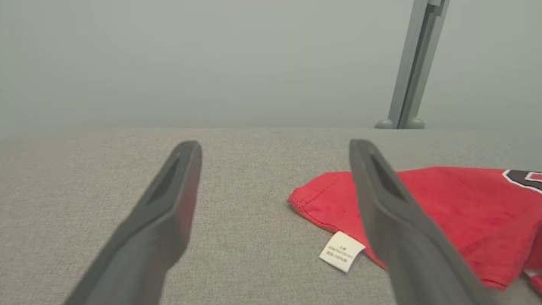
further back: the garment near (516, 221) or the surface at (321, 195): The surface at (321, 195).
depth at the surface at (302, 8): 67.2 cm.
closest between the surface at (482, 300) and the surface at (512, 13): The surface at (482, 300).
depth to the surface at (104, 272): 6.7 cm.
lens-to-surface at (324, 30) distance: 69.8 cm.
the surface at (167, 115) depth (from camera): 76.0 cm.
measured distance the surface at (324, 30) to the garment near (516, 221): 53.1 cm.
